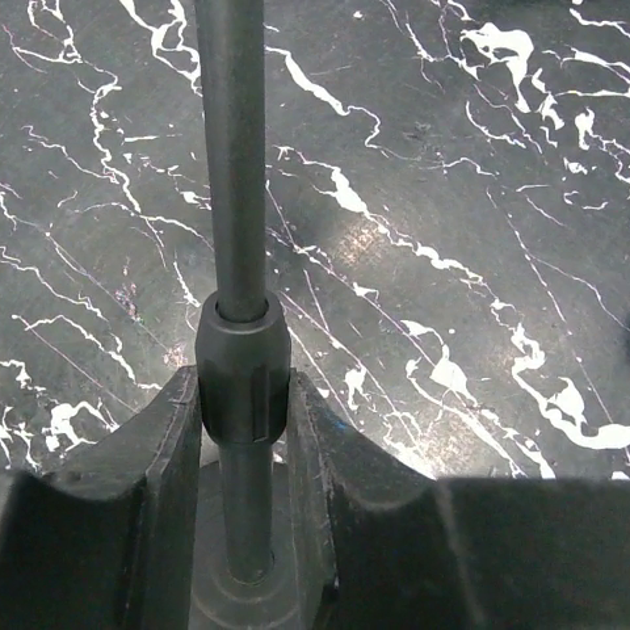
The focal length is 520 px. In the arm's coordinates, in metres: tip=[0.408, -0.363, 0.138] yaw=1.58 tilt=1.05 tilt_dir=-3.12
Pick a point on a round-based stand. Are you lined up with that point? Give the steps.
Round-based stand: pixel (259, 604)
Going straight down, the gripper lands at: (245, 381)
Offset right in the picture: about 0.004 m
Offset up in the picture: about -0.076 m
Picture right, in the arm's axes = (cos(yaw), sin(yaw)) = (cos(1.58), sin(1.58)) = (-0.009, 1.000)
Picture up, in the arm's axes = (-sin(yaw), cos(yaw)) = (-1.000, -0.009)
Move = offset right * picture right + offset up * picture up = 0.004 * (-0.009, 1.000) + (-0.076) * (-1.000, -0.009) = (0.076, 0.005) m
New position = tip + move = (0.408, -0.363) + (0.076, 0.005) = (0.484, -0.358) m
Length of the move = sqrt(0.076^2 + 0.005^2) = 0.076 m
Lined up (within 0.02 m)? 0.076 >= 0.02, so no
